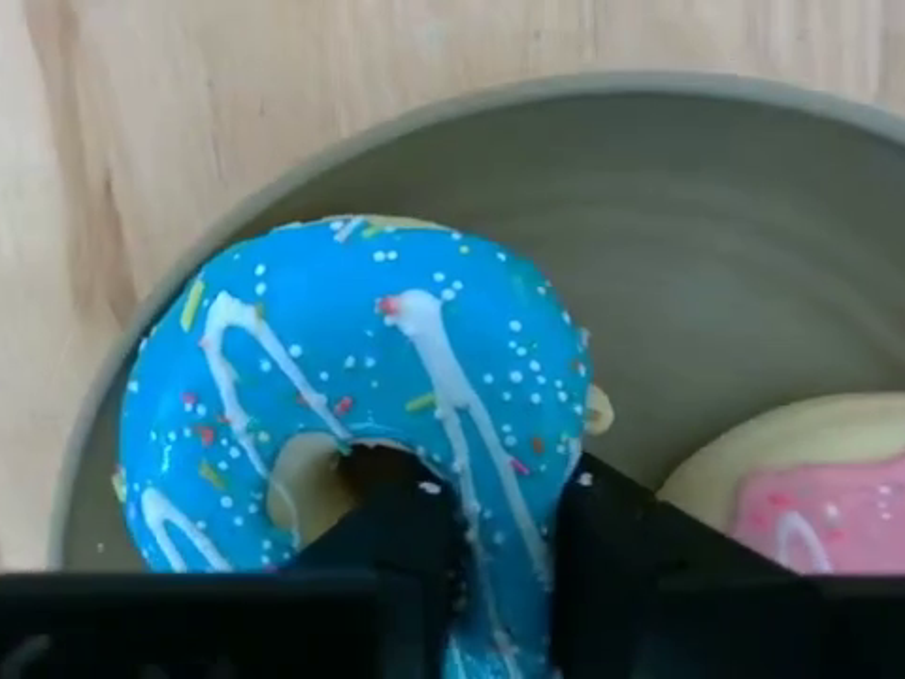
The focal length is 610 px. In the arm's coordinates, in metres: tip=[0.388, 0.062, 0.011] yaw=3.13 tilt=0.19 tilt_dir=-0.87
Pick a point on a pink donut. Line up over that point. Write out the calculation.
Pink donut: pixel (881, 500)
Going straight down, the gripper lands at: (490, 444)
Gap right in the image ≈ 0.058 m
Gap up in the image ≈ 0.000 m
Image right, in the arm's axes = (cos(yaw), sin(yaw)) = (cos(3.13), sin(3.13)) = (-1.000, 0.012)
Image up, in the arm's axes = (-sin(yaw), cos(yaw)) = (-0.012, -1.000)
Move = gap right · image right + gap up · image up = 0.058 · (-1.000, 0.012) + 0.000 · (-0.012, -1.000) = (-0.058, 0.001) m
Goal = tip + move = (0.388, 0.062) + (-0.058, 0.001) = (0.330, 0.063) m
Length of the move = √((-0.058)² + 0.001²) = 0.058 m
Lined up to begin with (within 0.02 m)? 0.058 ≥ 0.02, so no
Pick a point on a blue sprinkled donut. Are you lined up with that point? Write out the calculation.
Blue sprinkled donut: pixel (362, 415)
Going straight down, the gripper lands at: (490, 444)
Gap right in the image ≈ -0.016 m
Gap up in the image ≈ 0.014 m
Image right, in the arm's axes = (cos(yaw), sin(yaw)) = (cos(3.13), sin(3.13)) = (-1.000, 0.012)
Image up, in the arm's axes = (-sin(yaw), cos(yaw)) = (-0.012, -1.000)
Move = gap right · image right + gap up · image up = -0.016 · (-1.000, 0.012) + 0.014 · (-0.012, -1.000) = (0.016, -0.014) m
Goal = tip + move = (0.388, 0.062) + (0.016, -0.014) = (0.404, 0.048) m
Length of the move = √(0.016² + (-0.014)²) = 0.021 m
Lined up (within 0.02 m)? 0.021 ≥ 0.02, so no
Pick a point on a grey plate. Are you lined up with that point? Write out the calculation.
Grey plate: pixel (730, 227)
Going straight down, the gripper lands at: (490, 444)
Gap right in the image ≈ 0.041 m
Gap up in the image ≈ 0.038 m
Image right, in the arm's axes = (cos(yaw), sin(yaw)) = (cos(3.13), sin(3.13)) = (-1.000, 0.012)
Image up, in the arm's axes = (-sin(yaw), cos(yaw)) = (-0.012, -1.000)
Move = gap right · image right + gap up · image up = 0.041 · (-1.000, 0.012) + 0.038 · (-0.012, -1.000) = (-0.041, -0.038) m
Goal = tip + move = (0.388, 0.062) + (-0.041, -0.038) = (0.347, 0.024) m
Length of the move = √((-0.041)² + (-0.038)²) = 0.056 m
Lined up (within 0.02 m)? 0.056 ≥ 0.02, so no
